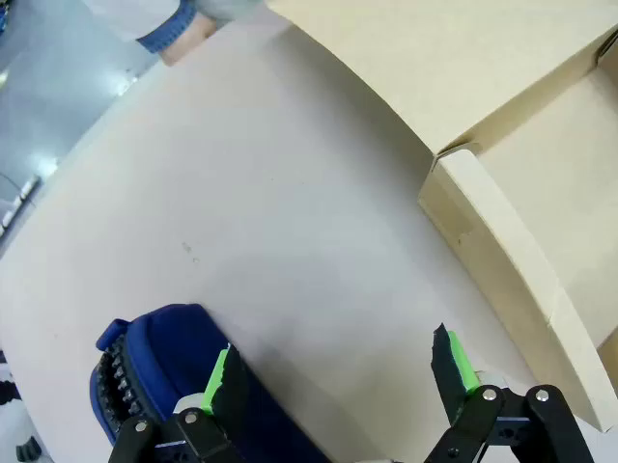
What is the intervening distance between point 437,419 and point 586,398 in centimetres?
11.4

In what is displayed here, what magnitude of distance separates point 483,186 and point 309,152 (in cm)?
14.5

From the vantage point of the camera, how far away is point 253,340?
0.819ft

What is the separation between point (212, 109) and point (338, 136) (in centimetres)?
11.6

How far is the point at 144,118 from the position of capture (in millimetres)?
301

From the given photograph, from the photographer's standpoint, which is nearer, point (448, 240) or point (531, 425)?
point (531, 425)

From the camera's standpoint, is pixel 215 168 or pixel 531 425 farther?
pixel 215 168

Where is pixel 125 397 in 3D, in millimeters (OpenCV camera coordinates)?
(-102, 89, 161)

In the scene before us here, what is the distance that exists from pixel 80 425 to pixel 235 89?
0.368m

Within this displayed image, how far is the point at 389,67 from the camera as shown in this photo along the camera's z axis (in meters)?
0.179

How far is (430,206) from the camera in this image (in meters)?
0.220

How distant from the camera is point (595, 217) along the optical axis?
0.703 feet

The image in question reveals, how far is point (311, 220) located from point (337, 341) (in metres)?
0.089

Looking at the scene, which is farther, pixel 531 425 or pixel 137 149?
pixel 137 149

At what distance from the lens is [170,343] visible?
19.5 centimetres

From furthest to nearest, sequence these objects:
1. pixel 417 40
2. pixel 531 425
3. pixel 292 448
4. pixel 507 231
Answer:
pixel 292 448 → pixel 417 40 → pixel 507 231 → pixel 531 425

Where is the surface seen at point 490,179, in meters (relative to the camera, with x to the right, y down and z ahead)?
(0.086, -0.027, 0.150)

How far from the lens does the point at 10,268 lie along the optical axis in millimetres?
318

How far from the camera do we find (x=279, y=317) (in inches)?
9.78

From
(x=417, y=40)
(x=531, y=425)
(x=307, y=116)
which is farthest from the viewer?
(x=307, y=116)

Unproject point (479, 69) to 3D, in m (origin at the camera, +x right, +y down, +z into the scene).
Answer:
(0.095, -0.094, 0.165)

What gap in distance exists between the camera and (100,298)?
281 mm

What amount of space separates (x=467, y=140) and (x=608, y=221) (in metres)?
0.166
